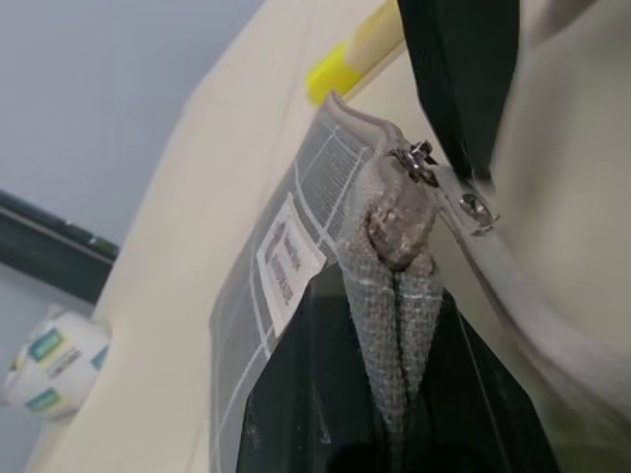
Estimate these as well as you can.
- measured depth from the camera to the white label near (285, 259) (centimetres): 16.2
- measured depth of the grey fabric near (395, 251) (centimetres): 7.0
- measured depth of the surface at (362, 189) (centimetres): 8.3
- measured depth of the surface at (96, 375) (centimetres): 46.5
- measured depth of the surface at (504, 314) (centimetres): 11.3
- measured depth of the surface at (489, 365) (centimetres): 6.6
